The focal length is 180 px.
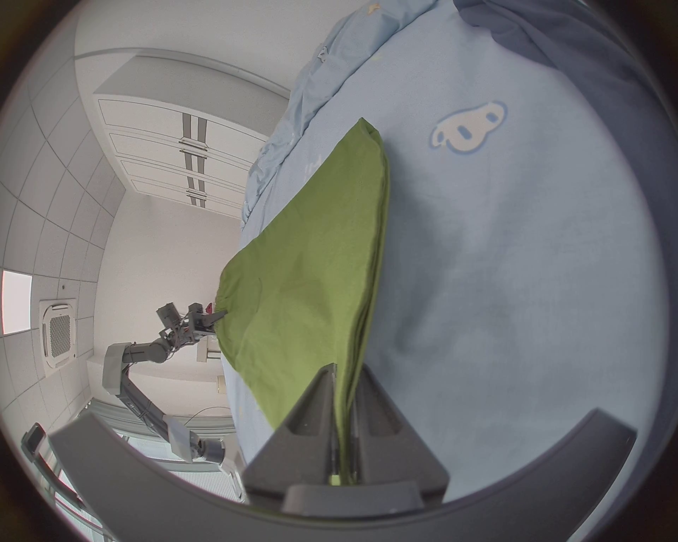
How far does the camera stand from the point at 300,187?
289mm

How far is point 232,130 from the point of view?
35.72 inches

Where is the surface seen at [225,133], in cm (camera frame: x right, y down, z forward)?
(-75.9, -92.7, 92.2)

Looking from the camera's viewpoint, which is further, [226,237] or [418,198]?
[226,237]

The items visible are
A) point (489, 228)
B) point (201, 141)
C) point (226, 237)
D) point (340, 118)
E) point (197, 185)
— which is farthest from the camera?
point (226, 237)

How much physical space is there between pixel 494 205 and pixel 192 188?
2.352 metres

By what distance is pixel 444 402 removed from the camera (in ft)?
0.218

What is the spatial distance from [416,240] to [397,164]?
6.4 centimetres

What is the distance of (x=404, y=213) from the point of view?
0.355ft

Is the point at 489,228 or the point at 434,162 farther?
the point at 434,162

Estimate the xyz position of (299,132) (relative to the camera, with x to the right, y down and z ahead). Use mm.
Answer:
(-101, -364, 401)

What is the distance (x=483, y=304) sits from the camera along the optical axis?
2.54 inches

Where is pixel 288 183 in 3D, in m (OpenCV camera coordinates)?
(-0.110, -0.194, 0.371)

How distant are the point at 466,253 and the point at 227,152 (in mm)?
1635

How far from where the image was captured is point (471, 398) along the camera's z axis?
5.7 centimetres

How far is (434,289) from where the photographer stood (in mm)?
85

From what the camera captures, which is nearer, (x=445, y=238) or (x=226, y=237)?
(x=445, y=238)

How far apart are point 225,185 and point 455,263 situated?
203.7cm

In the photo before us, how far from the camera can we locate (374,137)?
0.120 meters

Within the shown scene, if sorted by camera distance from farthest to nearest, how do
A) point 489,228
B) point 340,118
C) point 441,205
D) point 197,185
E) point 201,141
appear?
point 197,185
point 201,141
point 340,118
point 441,205
point 489,228

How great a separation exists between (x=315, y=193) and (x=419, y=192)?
11.5 centimetres

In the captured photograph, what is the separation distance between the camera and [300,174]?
31.0 centimetres

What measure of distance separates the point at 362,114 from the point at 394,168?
125mm
